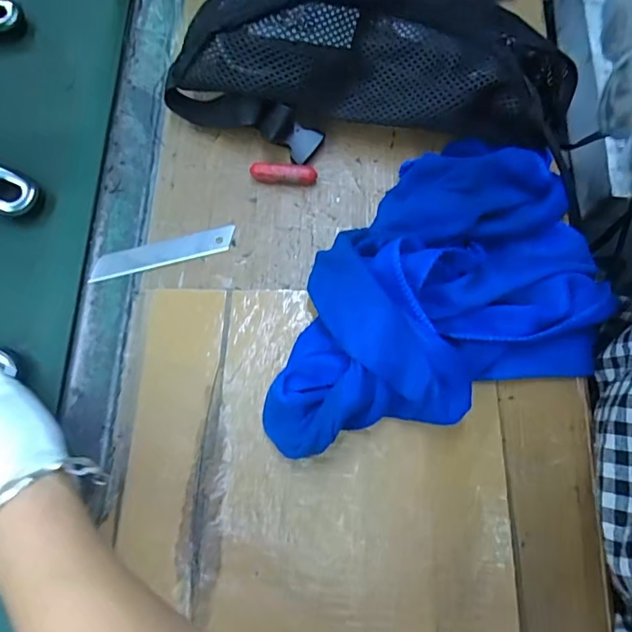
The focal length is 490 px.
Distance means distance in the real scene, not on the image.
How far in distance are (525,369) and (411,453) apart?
0.095 meters

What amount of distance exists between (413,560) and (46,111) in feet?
1.391

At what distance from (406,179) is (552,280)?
0.125 m

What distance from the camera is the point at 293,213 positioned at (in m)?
0.364

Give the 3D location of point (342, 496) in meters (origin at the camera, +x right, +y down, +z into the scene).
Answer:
(0.017, 0.114, 0.311)

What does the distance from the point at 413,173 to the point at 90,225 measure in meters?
0.243

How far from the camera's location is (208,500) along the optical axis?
31.1cm

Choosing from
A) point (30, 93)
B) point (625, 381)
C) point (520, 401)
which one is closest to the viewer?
point (625, 381)

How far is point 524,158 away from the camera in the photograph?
0.338 meters

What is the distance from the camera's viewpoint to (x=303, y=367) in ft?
1.008

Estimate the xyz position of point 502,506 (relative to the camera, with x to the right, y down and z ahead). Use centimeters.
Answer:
(11.8, 11.9, 30.7)

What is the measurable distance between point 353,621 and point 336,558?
0.035 m

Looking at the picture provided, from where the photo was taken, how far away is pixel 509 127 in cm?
34.3

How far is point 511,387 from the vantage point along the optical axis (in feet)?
1.072

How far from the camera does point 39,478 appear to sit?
9.31 inches

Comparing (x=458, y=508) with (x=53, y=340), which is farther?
(x=53, y=340)

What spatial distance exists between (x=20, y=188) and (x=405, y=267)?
0.283 meters

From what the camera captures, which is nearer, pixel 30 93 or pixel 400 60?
pixel 400 60

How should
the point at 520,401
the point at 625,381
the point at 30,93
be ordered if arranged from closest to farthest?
the point at 625,381 → the point at 520,401 → the point at 30,93

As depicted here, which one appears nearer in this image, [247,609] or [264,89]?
[247,609]

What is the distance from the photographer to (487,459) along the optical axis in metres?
0.315

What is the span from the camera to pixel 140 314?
346 millimetres

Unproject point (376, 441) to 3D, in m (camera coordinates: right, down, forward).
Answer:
(0.040, 0.081, 0.318)
